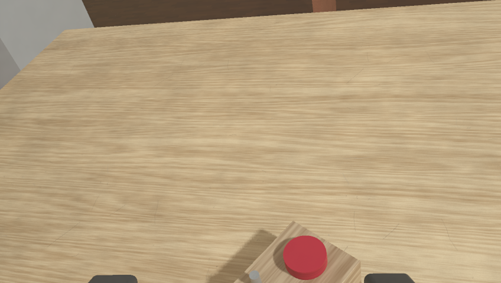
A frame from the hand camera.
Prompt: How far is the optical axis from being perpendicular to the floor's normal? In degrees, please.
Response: approximately 40 degrees

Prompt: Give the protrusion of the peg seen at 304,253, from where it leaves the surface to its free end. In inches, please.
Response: approximately 0.4 inches

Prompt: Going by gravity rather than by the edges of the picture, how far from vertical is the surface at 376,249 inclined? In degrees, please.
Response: approximately 90 degrees

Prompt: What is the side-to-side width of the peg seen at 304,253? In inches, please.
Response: approximately 1.3 inches

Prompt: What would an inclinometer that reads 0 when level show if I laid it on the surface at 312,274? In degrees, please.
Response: approximately 89 degrees

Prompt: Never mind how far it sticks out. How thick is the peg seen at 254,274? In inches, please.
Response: approximately 0.3 inches

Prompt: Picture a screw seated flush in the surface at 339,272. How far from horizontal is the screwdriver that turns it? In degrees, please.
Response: approximately 90 degrees

